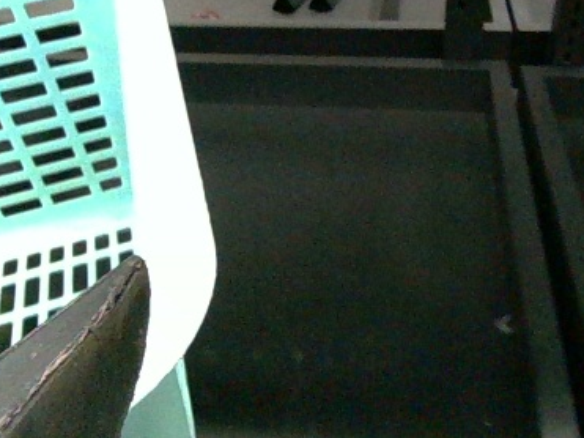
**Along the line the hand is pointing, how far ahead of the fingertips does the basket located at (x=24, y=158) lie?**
~23.6 cm

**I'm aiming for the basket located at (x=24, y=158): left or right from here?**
left

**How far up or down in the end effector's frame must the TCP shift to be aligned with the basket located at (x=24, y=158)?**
down by 12.2 cm

